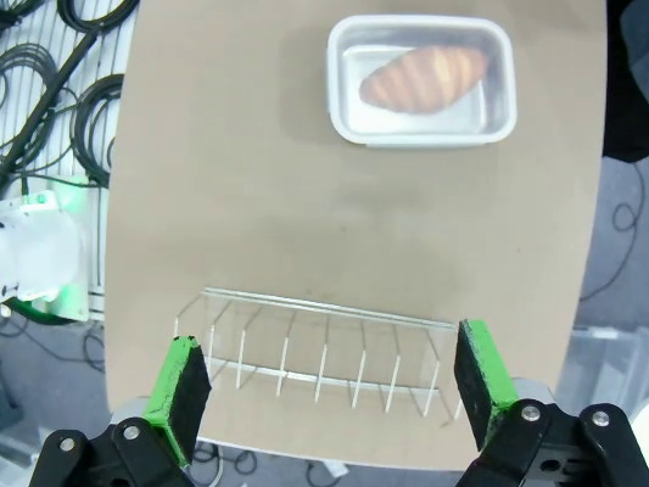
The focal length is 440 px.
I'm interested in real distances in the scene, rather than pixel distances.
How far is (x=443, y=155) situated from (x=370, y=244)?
0.433 ft

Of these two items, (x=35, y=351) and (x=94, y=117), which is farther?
(x=35, y=351)

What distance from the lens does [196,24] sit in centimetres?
50.4

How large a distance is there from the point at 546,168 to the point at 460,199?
113mm

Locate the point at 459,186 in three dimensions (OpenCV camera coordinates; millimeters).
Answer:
(154, -65, 485)

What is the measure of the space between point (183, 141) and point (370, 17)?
0.870 feet

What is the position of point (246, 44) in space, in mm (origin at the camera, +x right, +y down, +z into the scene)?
(-97, -243, 498)

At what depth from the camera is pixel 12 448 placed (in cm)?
179.1

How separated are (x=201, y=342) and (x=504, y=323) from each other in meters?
0.372

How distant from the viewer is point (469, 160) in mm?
481

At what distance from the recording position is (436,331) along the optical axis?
0.501 meters

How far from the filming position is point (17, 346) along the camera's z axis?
1694 mm

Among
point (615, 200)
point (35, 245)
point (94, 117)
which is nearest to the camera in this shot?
point (35, 245)

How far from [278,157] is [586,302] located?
1345mm

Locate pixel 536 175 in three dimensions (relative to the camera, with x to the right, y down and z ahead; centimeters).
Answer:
(24.8, -8.0, 47.4)

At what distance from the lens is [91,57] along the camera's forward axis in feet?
2.147

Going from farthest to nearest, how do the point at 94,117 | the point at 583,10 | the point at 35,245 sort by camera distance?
the point at 94,117
the point at 35,245
the point at 583,10

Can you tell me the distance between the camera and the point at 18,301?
0.623 m

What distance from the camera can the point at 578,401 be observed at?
55.73 inches

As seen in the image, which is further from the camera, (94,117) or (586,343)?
(586,343)

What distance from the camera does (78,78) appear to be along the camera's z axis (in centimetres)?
66.1

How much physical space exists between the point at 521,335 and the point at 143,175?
1.668ft

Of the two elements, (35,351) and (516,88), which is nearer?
(516,88)
